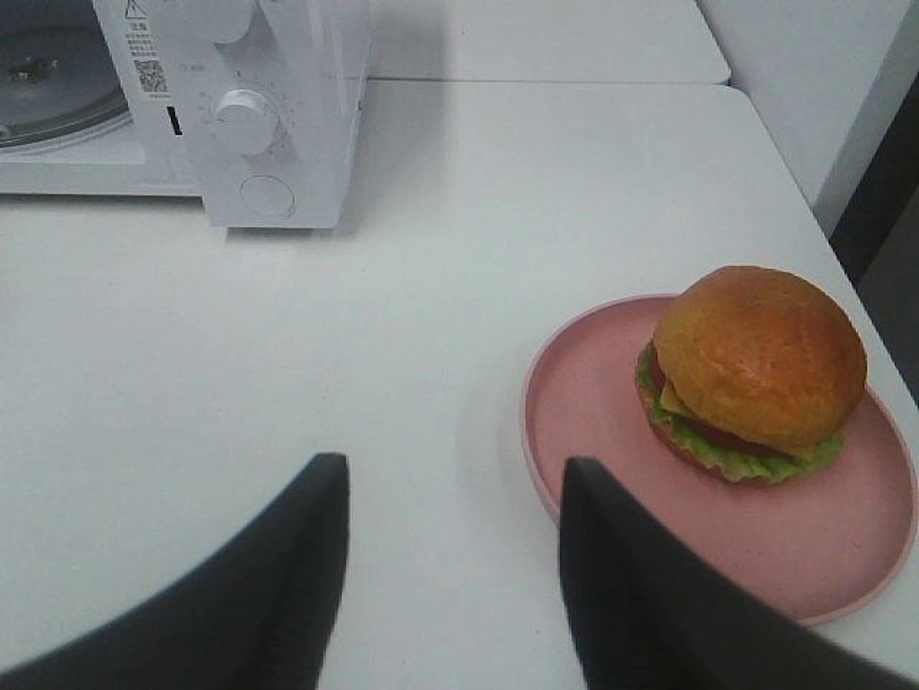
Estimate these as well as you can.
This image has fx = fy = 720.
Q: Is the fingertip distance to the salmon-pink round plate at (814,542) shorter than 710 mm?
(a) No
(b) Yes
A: b
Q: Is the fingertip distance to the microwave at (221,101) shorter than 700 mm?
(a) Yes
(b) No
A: a
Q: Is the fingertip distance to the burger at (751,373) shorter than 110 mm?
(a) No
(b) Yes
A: a
